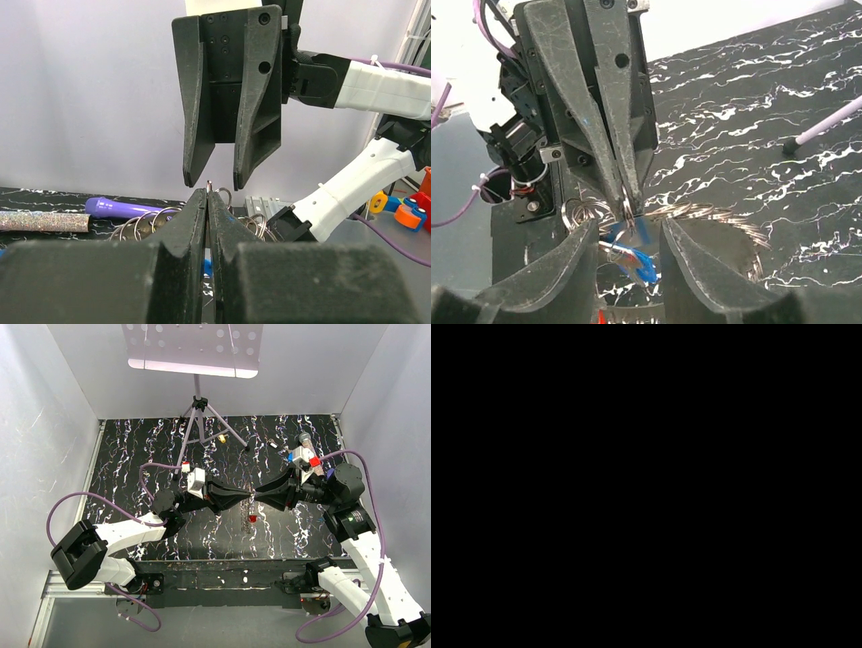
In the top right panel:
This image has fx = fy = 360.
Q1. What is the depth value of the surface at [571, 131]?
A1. From the lens, the surface at [571, 131] is about 8.3 in away.

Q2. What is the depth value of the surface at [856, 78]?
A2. From the lens, the surface at [856, 78] is about 26.5 in away.

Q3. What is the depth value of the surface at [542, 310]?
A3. From the lens, the surface at [542, 310] is about 2.3 in away.

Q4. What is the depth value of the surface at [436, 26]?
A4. From the lens, the surface at [436, 26] is about 16.4 in away.

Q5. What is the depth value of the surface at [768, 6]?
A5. From the lens, the surface at [768, 6] is about 33.8 in away.

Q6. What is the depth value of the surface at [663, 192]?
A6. From the lens, the surface at [663, 192] is about 22.4 in away.

